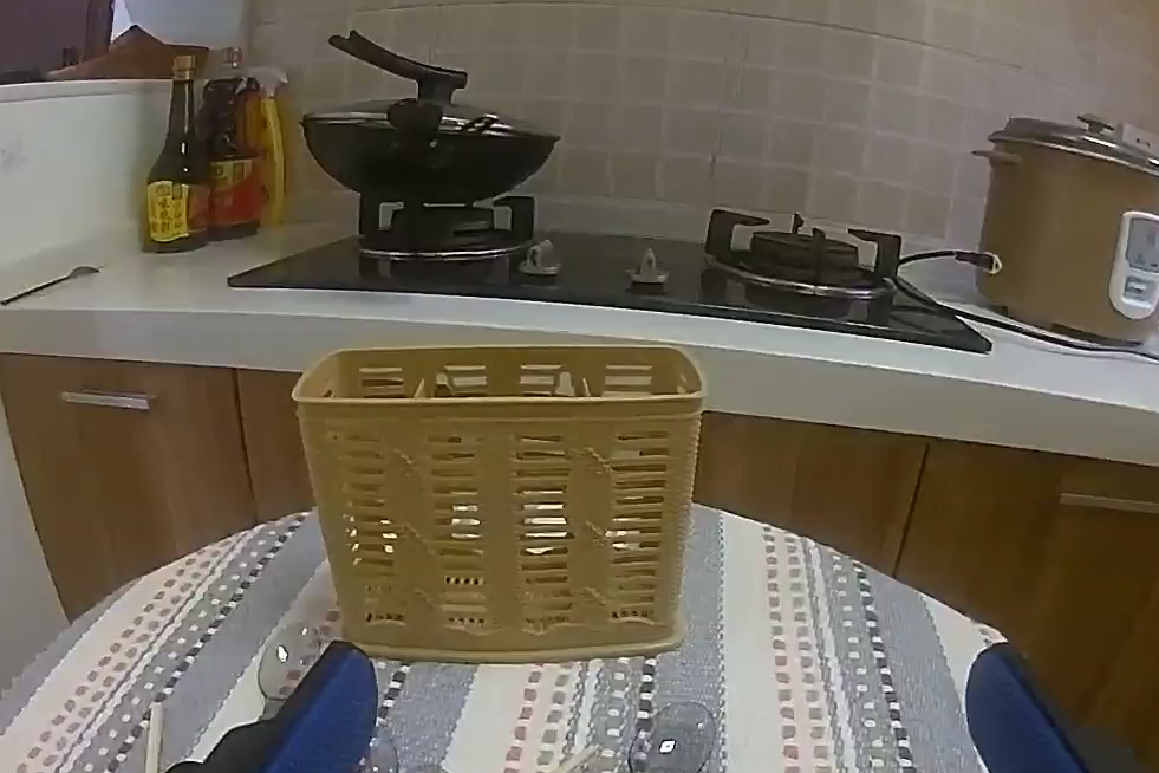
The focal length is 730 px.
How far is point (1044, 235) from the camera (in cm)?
74.1
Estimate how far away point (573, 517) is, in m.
0.33
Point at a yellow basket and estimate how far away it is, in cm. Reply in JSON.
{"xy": [500, 500], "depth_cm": 31.9}
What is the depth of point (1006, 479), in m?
0.57
